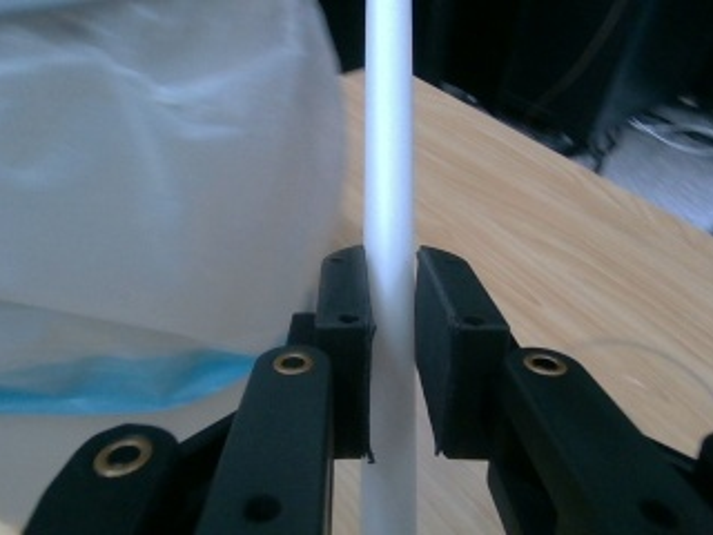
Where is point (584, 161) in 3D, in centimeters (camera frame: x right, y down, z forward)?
(73.7, -34.3, 158.0)

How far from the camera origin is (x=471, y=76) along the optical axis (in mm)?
1625

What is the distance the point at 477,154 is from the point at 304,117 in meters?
0.389

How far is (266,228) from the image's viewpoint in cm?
16.2

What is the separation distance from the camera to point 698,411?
1.006ft

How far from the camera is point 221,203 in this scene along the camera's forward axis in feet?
0.461

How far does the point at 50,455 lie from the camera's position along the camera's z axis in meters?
0.267

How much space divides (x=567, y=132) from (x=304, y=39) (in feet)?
5.305

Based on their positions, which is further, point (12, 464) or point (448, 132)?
point (448, 132)

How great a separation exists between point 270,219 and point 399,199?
0.244 ft

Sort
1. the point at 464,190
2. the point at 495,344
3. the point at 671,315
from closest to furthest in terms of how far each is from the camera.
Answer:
the point at 495,344 → the point at 671,315 → the point at 464,190

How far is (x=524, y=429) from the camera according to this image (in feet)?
0.215

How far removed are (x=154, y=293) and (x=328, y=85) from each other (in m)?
0.097

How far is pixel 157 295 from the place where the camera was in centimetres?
14.7

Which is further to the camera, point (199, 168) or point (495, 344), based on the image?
point (199, 168)

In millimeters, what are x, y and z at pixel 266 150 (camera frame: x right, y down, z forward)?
(-27, -35, 143)

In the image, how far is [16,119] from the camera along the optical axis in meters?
0.097

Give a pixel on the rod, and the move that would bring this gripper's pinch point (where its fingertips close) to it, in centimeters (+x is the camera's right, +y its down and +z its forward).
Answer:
(388, 134), offset (0.1, -3.3, -1.6)
